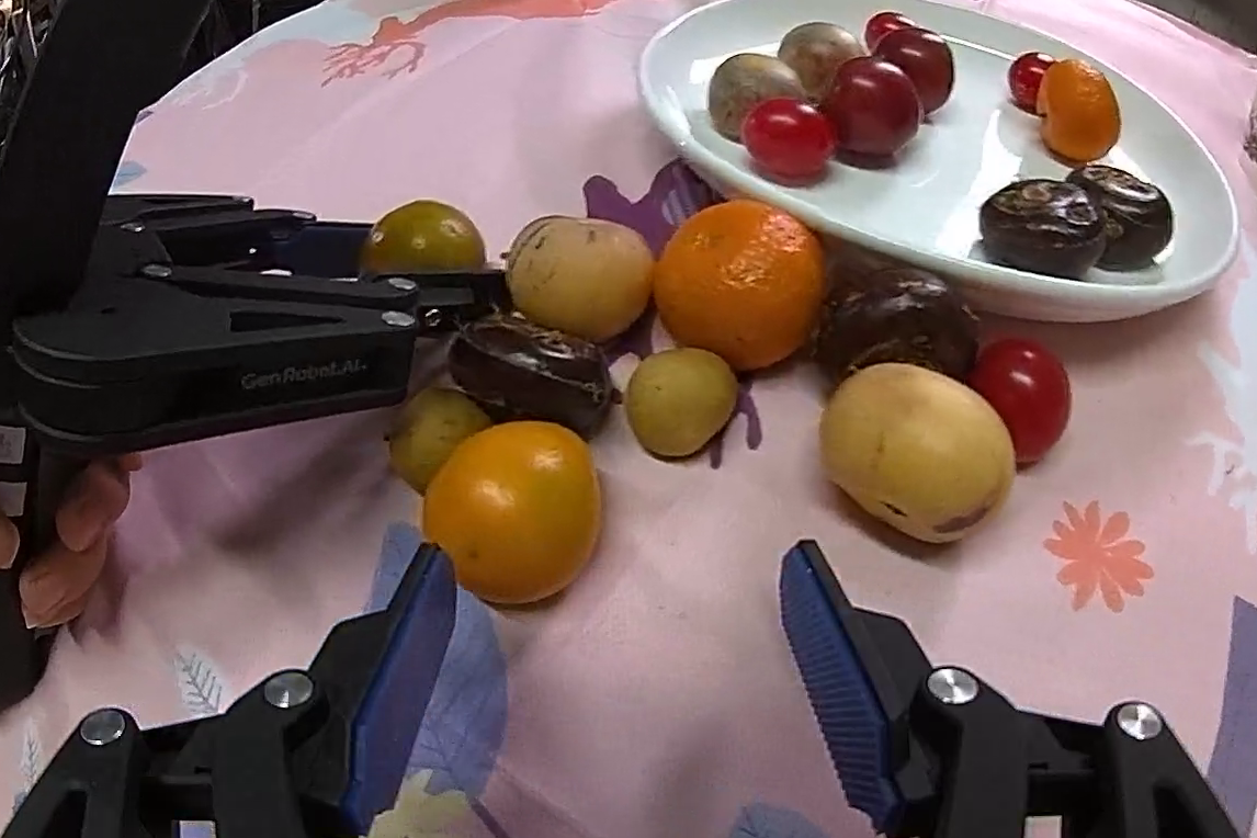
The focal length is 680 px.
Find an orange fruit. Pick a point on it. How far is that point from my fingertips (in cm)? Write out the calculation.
Where the fingertips would meet: pixel (627, 571), depth ≈ 12.9 cm
Orange fruit: pixel (513, 509), depth ≈ 13.3 cm
Ahead = object depth − fingertip depth = 13.3 − 12.9 = 0.4 cm
Right of the fingertips ≈ -2.3 cm
Down from the fingertips ≈ -1.2 cm
Total distance = √(ahead² + right² + down²) = √(0.4² + (-2.3)² + (-1.2)²) = 2.6 cm
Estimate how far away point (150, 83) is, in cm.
8.8
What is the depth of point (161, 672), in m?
0.136
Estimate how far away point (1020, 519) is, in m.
0.148
